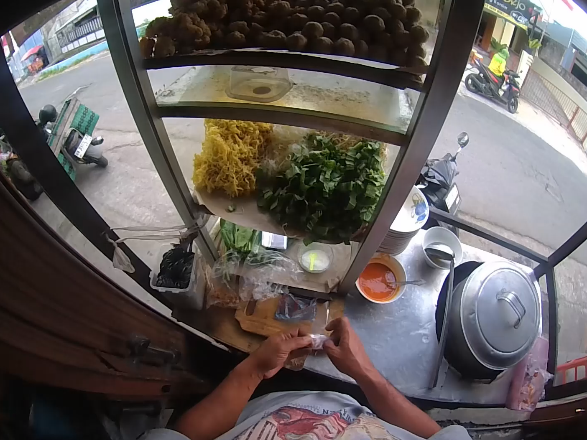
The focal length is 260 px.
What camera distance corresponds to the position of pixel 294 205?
461 millimetres

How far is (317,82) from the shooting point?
1.121 ft

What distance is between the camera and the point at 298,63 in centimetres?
22.3

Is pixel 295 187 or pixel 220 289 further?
pixel 220 289

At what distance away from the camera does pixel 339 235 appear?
45.3 centimetres

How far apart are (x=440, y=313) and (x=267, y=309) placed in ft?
1.628

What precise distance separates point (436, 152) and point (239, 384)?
14.225 feet

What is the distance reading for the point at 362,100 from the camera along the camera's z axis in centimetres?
31.6

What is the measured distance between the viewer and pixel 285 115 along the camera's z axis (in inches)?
11.93

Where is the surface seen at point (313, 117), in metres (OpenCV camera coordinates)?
(0.025, -0.126, 0.300)

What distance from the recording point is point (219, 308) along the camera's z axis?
25.68 inches

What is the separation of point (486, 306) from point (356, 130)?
0.639 m

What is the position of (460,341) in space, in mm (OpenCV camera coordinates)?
(464, 334, 542)

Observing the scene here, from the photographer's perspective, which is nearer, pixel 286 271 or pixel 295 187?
pixel 295 187

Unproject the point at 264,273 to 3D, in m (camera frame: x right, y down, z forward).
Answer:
(-0.075, 0.138, 0.655)

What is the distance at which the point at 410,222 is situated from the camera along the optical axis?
642 millimetres

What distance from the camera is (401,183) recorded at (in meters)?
0.310

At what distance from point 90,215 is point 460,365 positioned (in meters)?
0.939

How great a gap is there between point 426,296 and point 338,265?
30.8 centimetres

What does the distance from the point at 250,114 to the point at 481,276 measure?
74.1cm
